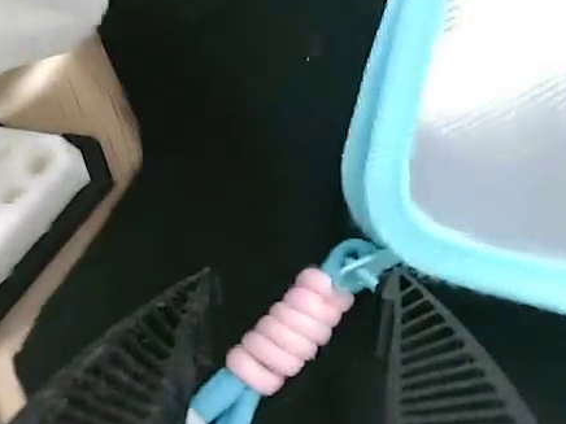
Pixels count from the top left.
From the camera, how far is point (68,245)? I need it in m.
~0.159 m
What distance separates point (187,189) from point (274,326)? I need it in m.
~0.045 m
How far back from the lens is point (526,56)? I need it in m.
~0.163 m
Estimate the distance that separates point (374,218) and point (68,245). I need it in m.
~0.083 m
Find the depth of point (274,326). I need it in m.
~0.143 m
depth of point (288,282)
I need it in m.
~0.156 m
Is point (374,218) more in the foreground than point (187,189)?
yes
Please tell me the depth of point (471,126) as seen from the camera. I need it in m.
~0.160 m
